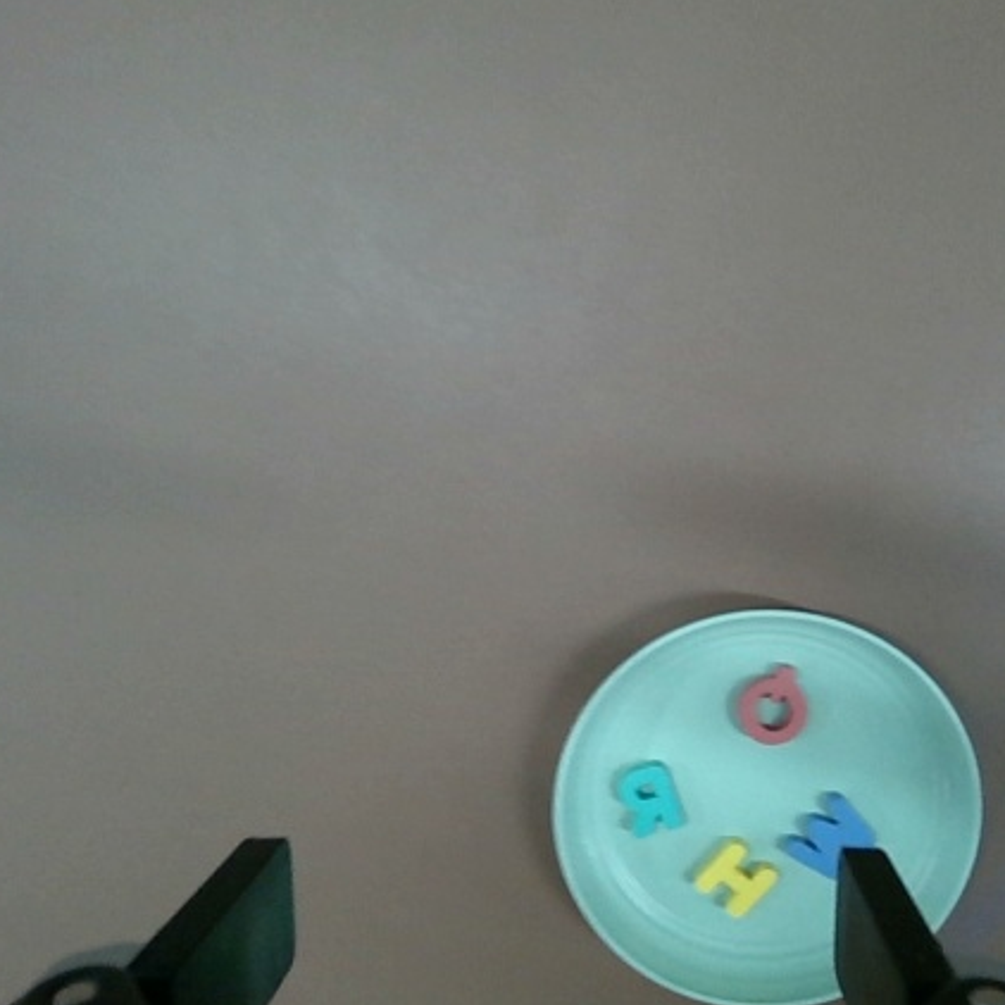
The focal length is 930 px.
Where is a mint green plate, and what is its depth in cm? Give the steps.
Pixel: (884, 741)
Opposite edges: (591, 926), (935, 686)
Size in pixels = √((935 - 591)² + (926 - 686)²) = 419 px
Physical size ≈ 19.8 cm
Distance = focal length · physical size / size in pixels = 930 · 19.8 / 419 = 43.9 cm
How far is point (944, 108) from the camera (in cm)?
40.6
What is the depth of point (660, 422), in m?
0.430
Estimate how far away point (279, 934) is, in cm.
14.6
